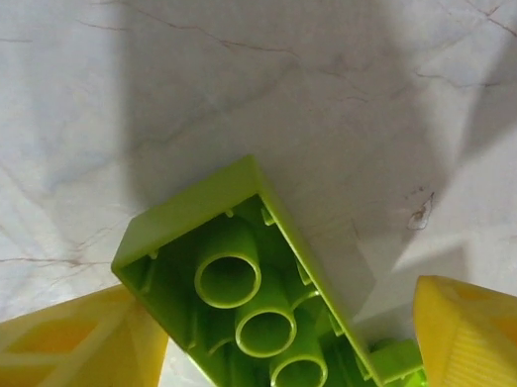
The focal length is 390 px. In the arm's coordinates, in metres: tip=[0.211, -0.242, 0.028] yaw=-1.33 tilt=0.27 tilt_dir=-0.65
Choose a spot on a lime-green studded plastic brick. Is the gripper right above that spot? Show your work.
Lime-green studded plastic brick: at (264, 327)
Where the gripper would land: (291, 297)
Gap right in the picture ≈ -0.007 m
Gap up in the picture ≈ -0.004 m
Picture right, in the arm's axes = (cos(yaw), sin(yaw)) = (cos(-1.33), sin(-1.33)) = (0.238, -0.971)
Picture up, in the arm's axes = (-sin(yaw), cos(yaw)) = (0.971, 0.238)
Move = gap right * picture right + gap up * picture up = -0.007 * (0.238, -0.971) + (-0.004) * (0.971, 0.238) = (-0.006, 0.006) m
Target = tip + move = (0.211, -0.242) + (-0.006, 0.006) = (0.205, -0.236) m
Length of the move = sqrt((-0.006)^2 + 0.006^2) = 0.008 m
Lined up (within 0.02 m)? 0.008 < 0.02, so yes
